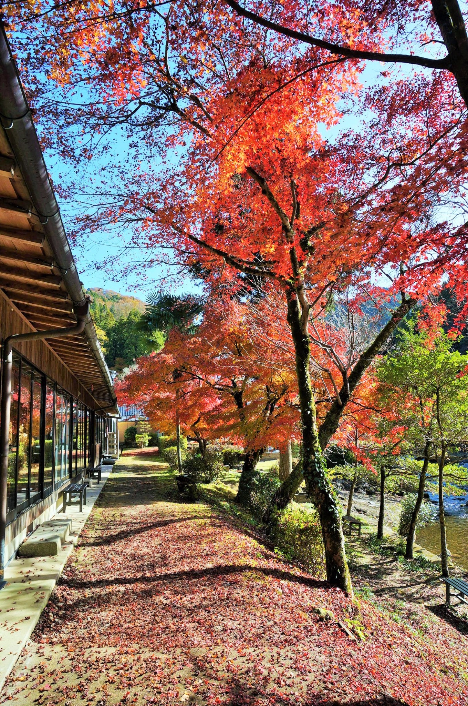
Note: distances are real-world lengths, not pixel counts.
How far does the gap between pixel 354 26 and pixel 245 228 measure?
12.8ft

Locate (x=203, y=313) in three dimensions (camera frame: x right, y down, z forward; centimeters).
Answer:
(-114, -150, 1494)

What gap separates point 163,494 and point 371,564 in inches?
245

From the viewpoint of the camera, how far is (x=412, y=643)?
529 cm

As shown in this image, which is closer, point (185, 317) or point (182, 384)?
point (182, 384)

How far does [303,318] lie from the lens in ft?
22.7

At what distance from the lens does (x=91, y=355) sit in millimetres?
7371

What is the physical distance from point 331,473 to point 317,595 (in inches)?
81.6

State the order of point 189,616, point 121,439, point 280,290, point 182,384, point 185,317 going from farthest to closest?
point 121,439, point 185,317, point 182,384, point 280,290, point 189,616

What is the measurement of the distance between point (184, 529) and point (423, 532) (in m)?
10.6

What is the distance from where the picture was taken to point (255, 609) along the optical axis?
4449 mm

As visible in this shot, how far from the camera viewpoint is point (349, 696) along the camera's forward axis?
3.20 meters

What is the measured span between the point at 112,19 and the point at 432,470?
1973 cm

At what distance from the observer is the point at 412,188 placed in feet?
15.9

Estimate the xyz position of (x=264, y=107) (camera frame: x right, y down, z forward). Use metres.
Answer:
(0.42, -3.41, 5.50)

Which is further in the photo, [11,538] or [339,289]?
[339,289]

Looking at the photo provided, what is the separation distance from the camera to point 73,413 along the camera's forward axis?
11.7m

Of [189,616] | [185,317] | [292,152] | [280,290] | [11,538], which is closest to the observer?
[189,616]

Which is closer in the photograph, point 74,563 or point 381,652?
point 381,652

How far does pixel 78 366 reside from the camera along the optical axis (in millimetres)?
9898

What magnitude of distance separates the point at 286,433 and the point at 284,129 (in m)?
7.14

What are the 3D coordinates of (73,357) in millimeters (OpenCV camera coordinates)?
(-3511, 109, 8656)

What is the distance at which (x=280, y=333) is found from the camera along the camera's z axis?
357 inches
